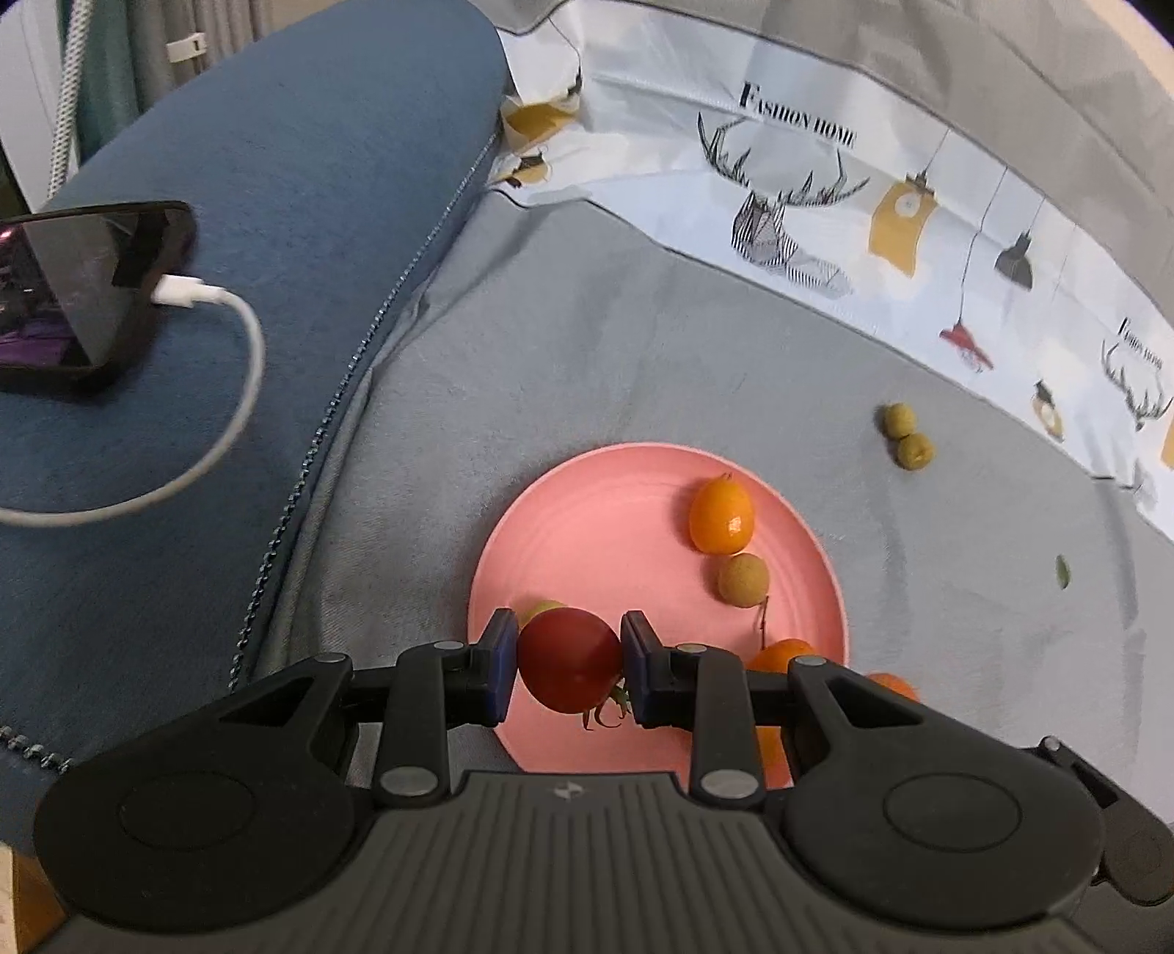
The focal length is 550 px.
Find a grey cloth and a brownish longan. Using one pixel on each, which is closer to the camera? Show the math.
Grey cloth: pixel (661, 330), depth: about 35.9 cm
Brownish longan: pixel (742, 580), depth: about 26.6 cm
Depths: 26.6 < 35.9
Answer: brownish longan
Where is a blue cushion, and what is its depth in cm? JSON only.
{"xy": [257, 220], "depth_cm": 17.1}
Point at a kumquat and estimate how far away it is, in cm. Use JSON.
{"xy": [720, 514], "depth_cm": 27.3}
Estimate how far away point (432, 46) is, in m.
0.270
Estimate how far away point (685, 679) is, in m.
0.100
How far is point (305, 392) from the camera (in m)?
0.219
